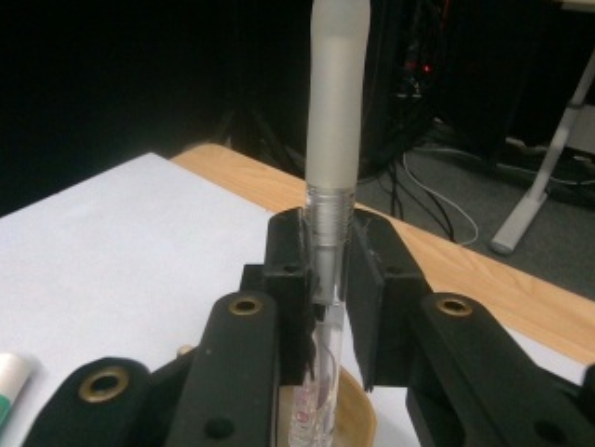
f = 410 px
1. Checking: how far is the pen @ column 335, row 140 from my camera right now (mm)?
91
2. i need the depth for point column 328, row 174
[mm]
93
3. So how far away from us is point column 575, row 110 in this picture (mm)?
1308
